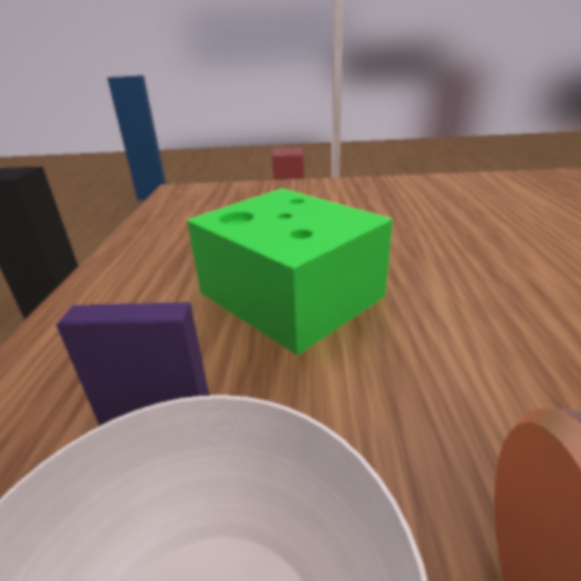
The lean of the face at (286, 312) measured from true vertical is 0°.
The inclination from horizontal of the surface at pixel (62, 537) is 70°.
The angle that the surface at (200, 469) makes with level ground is 64°.
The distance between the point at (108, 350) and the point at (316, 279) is 11.1 cm.
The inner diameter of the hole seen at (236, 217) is 2.3 cm.
